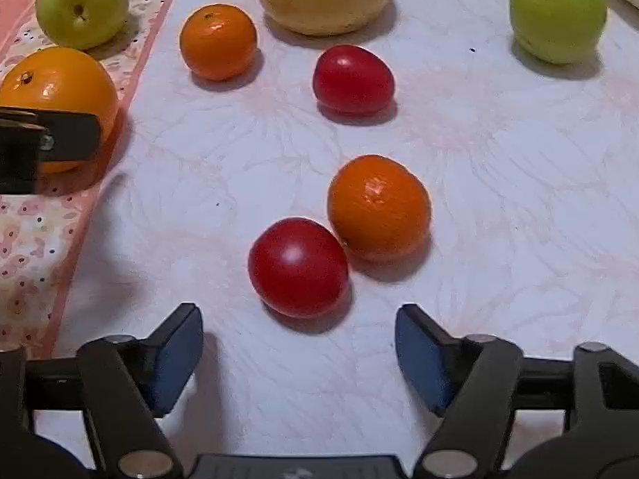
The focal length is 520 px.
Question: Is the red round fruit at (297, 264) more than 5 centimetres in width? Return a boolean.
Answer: false

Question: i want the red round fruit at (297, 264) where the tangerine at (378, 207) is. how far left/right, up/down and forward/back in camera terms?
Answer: right by 2.5 centimetres / up by 1.7 centimetres / forward by 0.3 centimetres

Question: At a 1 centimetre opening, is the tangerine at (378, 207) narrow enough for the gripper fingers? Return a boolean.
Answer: false

